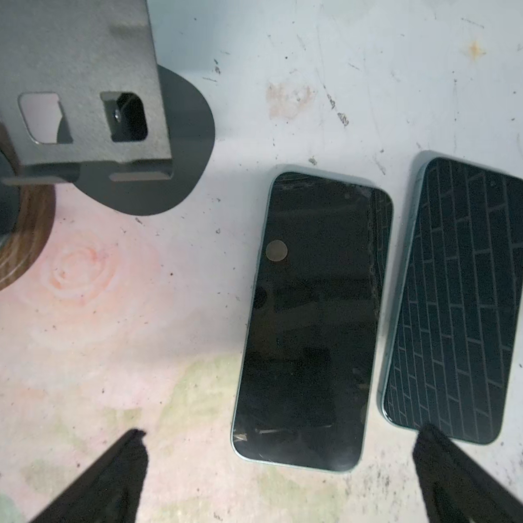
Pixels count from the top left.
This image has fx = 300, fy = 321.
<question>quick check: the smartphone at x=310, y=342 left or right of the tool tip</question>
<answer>Right.</answer>
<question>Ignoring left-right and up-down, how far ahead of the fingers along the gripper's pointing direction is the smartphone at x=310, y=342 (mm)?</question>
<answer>Approximately 65 mm.</answer>
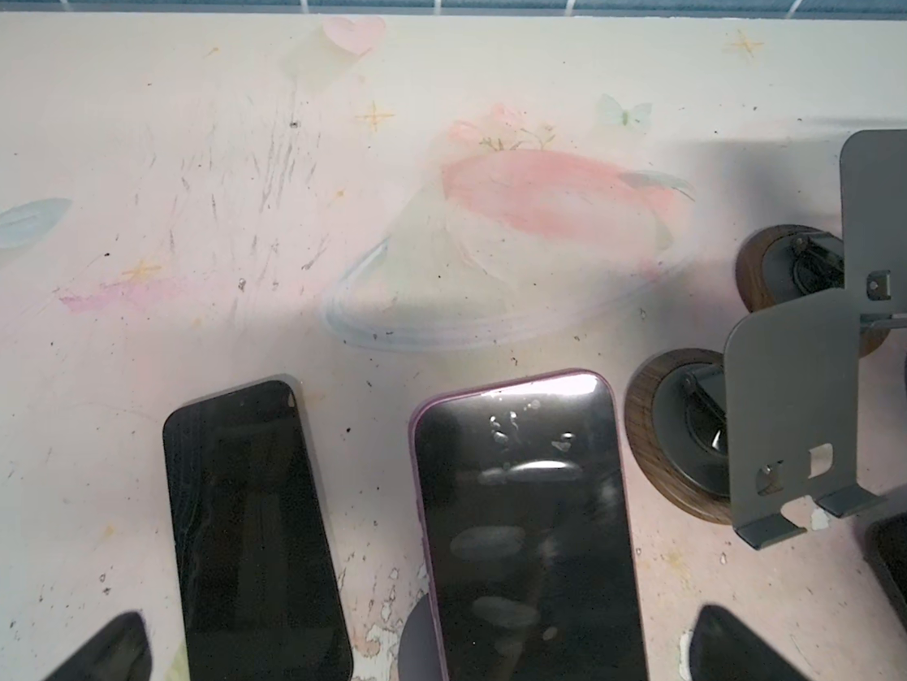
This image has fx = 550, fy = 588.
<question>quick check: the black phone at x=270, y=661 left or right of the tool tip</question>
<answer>Left.</answer>
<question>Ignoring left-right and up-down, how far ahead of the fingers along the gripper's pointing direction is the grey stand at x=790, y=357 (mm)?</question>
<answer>Approximately 145 mm.</answer>
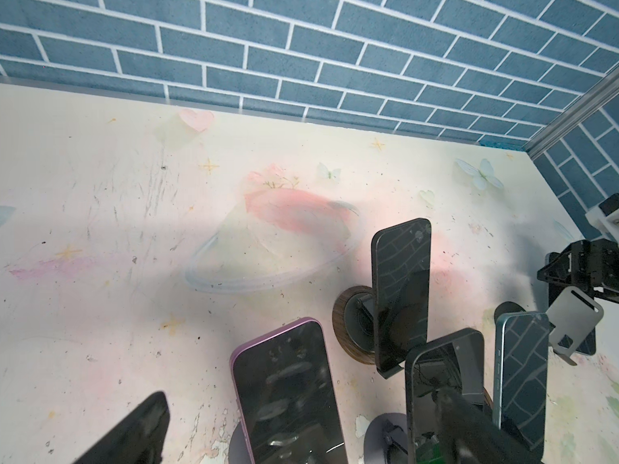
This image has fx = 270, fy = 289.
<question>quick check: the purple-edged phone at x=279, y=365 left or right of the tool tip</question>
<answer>Left.</answer>
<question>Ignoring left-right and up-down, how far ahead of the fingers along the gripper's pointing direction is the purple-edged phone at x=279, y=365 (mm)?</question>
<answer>Approximately 72 mm.</answer>
